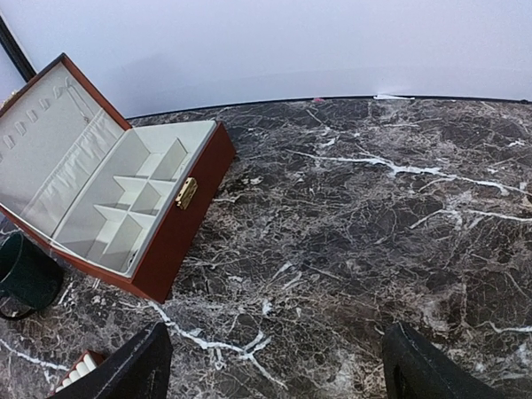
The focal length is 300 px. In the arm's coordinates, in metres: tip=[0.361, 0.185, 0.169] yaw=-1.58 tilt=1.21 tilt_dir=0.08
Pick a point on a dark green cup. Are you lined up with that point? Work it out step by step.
Dark green cup: at (30, 275)
Where the gripper would land, going straight down: (325, 383)
Error right in the image ≈ -0.359 m
Error up in the image ≈ 0.093 m
Image right, in the arm's axes = (cos(yaw), sin(yaw)) = (cos(-1.58), sin(-1.58)) = (-0.009, -1.000)
Image up, in the arm's axes = (-sin(yaw), cos(yaw)) = (1.000, -0.009)
Move = error right · image right + error up · image up = -0.359 · (-0.009, -1.000) + 0.093 · (1.000, -0.009) = (0.096, 0.358) m
Goal = tip + move = (0.361, 0.185) + (0.096, 0.358) = (0.457, 0.543) m
Distance to move = √(0.096² + 0.358²) = 0.371 m
Lined up (within 0.02 m)? 0.371 ≥ 0.02, so no
